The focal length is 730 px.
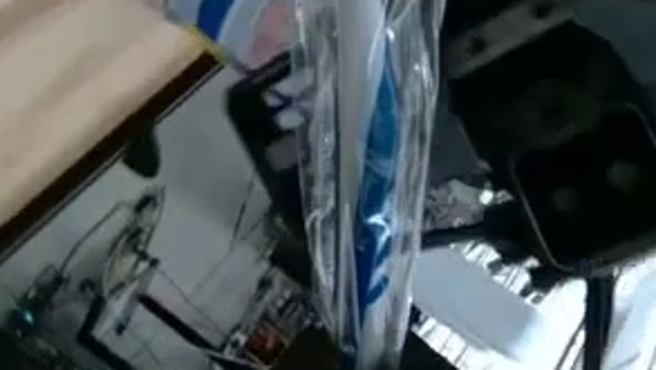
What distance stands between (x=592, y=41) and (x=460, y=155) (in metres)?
0.050

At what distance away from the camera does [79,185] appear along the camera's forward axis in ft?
2.100

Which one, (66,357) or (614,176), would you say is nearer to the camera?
(614,176)

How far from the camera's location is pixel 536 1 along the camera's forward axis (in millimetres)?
212

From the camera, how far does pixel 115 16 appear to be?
55.5 centimetres

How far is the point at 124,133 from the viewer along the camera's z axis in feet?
2.222

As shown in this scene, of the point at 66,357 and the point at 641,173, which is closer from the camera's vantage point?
the point at 641,173

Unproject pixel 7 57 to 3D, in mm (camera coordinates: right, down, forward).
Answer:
(-208, -83, 467)

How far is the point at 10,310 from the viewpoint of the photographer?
2.945 meters

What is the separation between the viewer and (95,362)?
3.152 meters

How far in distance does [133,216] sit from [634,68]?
358.7 cm

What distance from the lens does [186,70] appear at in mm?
736

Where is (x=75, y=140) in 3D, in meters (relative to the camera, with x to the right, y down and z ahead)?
(-0.218, -0.038, 0.619)

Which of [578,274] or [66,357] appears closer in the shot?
[578,274]

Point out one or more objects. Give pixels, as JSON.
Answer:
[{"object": "clear-wrapped blue toothbrush", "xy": [359, 164]}]

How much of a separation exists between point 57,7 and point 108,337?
126.72 inches

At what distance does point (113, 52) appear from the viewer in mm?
585

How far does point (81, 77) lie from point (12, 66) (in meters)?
0.092
